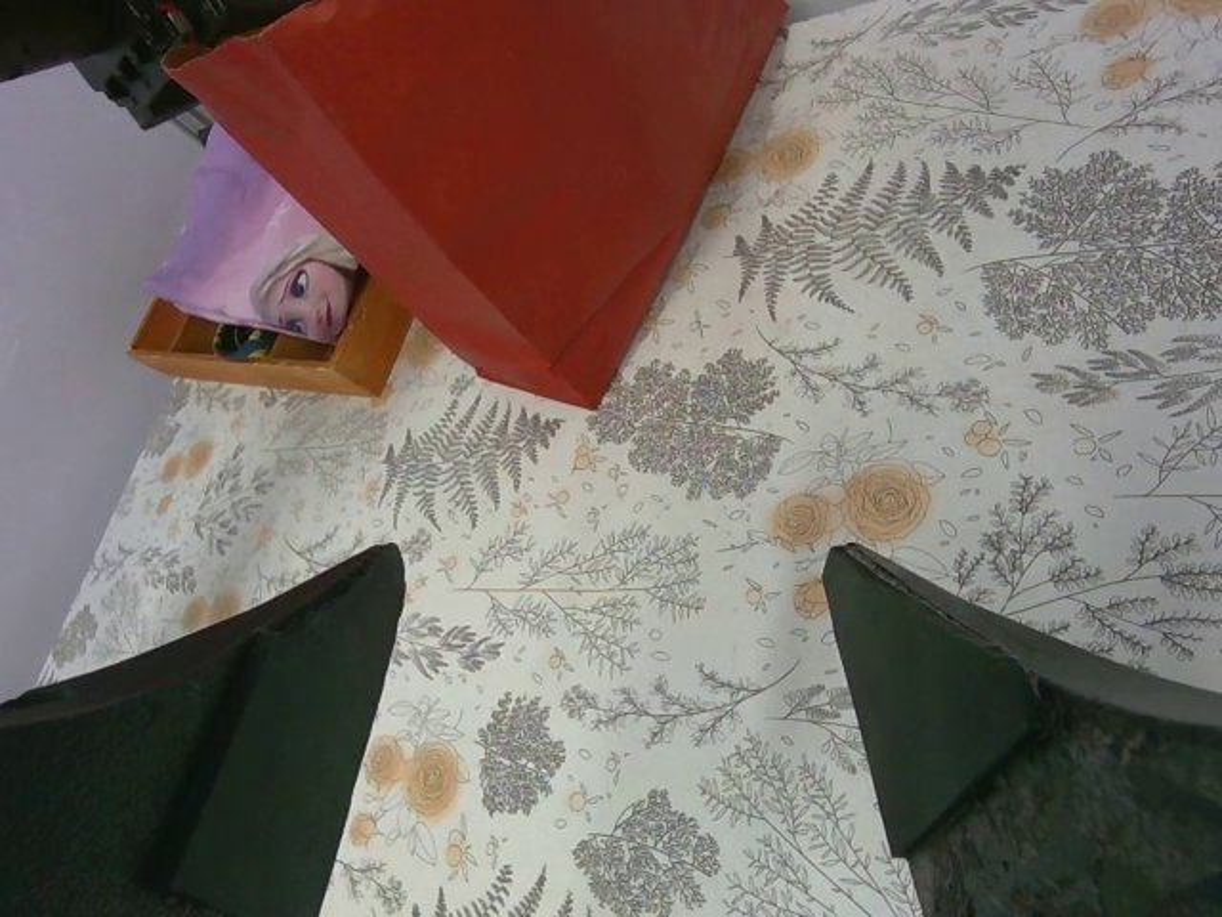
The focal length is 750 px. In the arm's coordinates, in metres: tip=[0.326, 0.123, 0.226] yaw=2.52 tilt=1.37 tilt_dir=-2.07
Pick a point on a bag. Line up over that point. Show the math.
Bag: pixel (510, 157)
Spot straight below the gripper: (876, 708)
Error right in the image ≈ -0.093 m
Error up in the image ≈ 0.229 m
Image right, in the arm's axes = (cos(yaw), sin(yaw)) = (cos(2.52), sin(2.52)) = (-0.813, 0.582)
Image up, in the arm's axes = (-sin(yaw), cos(yaw)) = (-0.582, -0.813)
Move = error right × image right + error up × image up = -0.093 × (-0.813, 0.582) + 0.229 × (-0.582, -0.813) = (-0.058, -0.240) m
Target = tip + move = (0.326, 0.123) + (-0.058, -0.240) = (0.268, -0.117) m
Distance to move = √((-0.058)² + (-0.240)²) = 0.247 m
Lined up before moving (within 0.02 m)? 0.247 ≥ 0.02, so no
